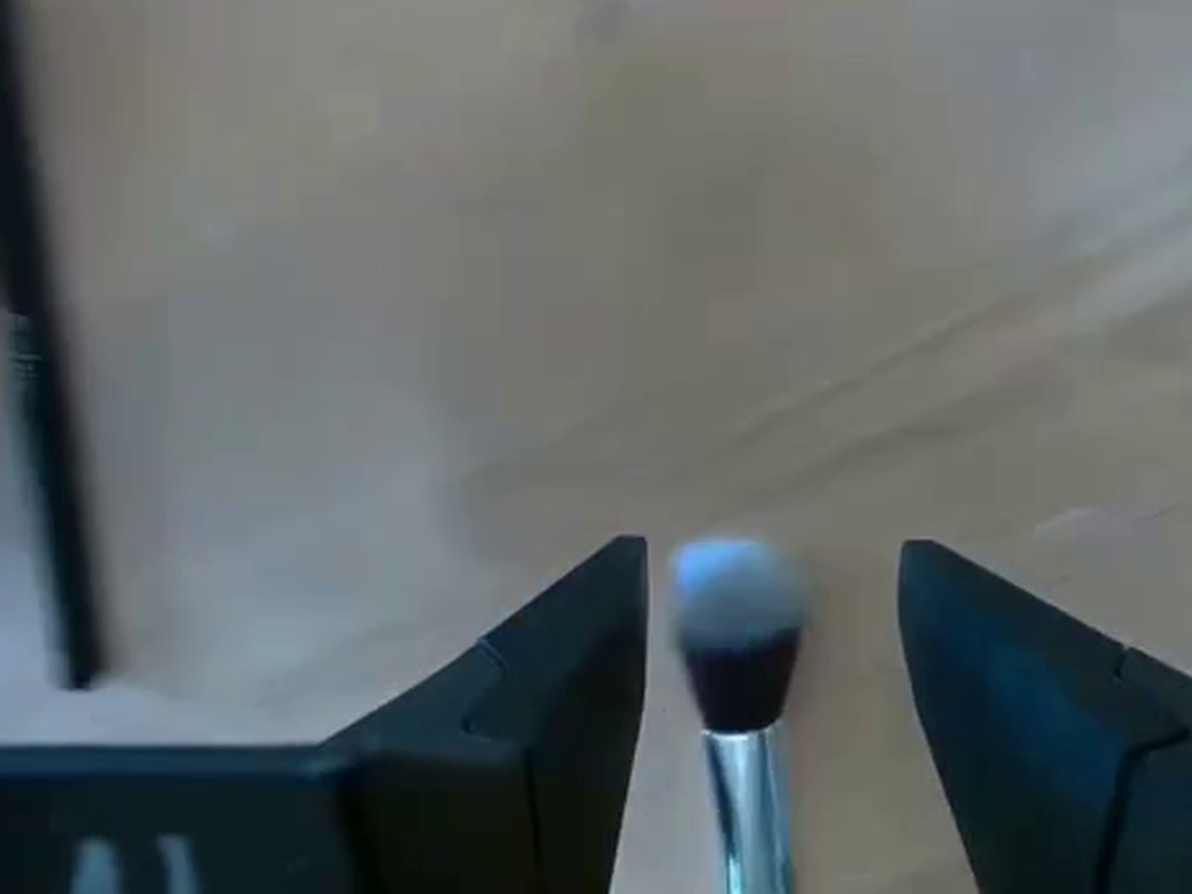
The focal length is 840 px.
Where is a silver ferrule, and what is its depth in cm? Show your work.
Location: (743, 753)
Edges: (720, 816), (786, 808)
Size in the image = √((786 - 720)² + (816 - 808)²) = 66 px
Actual size ≈ 1.0 cm
Depth = focal length · actual size / size in the image = 840 · 1.0 / 66 = 12.7 cm
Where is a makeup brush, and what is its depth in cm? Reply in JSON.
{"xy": [738, 581], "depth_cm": 11.8}
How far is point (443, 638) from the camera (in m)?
0.124
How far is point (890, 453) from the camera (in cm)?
11.2
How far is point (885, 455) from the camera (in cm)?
11.2
